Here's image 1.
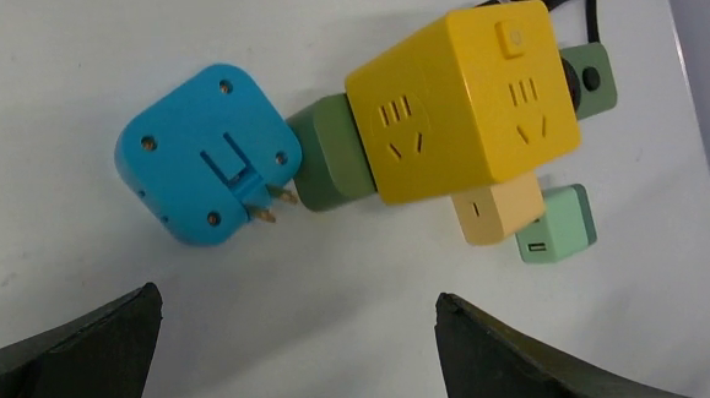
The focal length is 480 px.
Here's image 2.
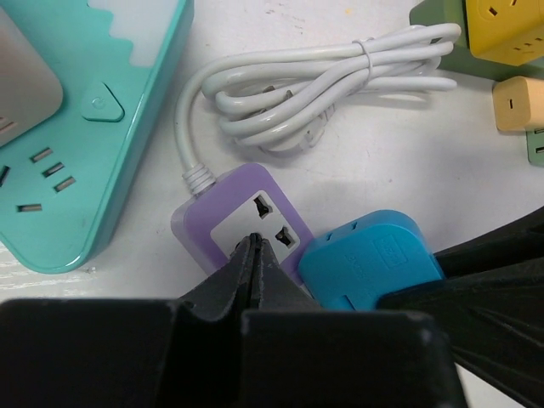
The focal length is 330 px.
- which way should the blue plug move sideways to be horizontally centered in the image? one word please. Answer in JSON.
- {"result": "left"}
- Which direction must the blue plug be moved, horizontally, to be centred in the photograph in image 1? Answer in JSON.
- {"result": "right"}
